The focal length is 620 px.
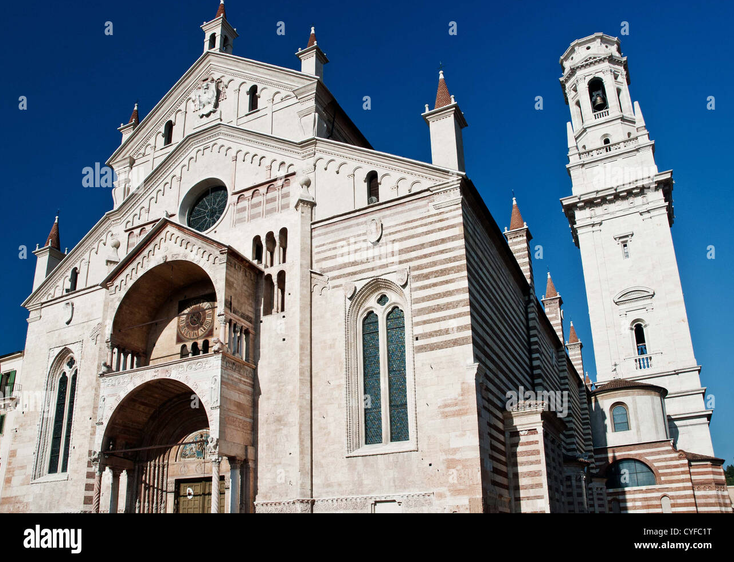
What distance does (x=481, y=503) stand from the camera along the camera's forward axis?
51.1ft

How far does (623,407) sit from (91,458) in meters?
29.2

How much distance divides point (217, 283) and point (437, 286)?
690cm

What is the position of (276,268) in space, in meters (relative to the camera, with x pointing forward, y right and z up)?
(20.88, -3.02, 0.42)

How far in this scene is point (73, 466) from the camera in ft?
71.7

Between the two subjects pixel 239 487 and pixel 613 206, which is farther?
pixel 613 206

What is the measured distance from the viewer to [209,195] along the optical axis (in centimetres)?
2434

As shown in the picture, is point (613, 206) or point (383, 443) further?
point (613, 206)

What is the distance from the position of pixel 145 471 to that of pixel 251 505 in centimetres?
484

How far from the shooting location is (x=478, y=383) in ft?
56.0

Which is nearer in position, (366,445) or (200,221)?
(366,445)

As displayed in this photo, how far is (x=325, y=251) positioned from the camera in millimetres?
20608

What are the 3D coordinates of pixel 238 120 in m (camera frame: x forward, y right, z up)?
(24.60, -5.06, 6.31)

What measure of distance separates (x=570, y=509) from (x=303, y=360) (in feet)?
44.0

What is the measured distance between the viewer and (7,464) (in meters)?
23.7

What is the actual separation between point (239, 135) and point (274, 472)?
1252cm

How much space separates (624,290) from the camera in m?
43.7

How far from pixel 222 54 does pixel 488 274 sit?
1446 centimetres

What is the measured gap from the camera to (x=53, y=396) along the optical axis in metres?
24.0

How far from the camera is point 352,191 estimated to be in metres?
20.9
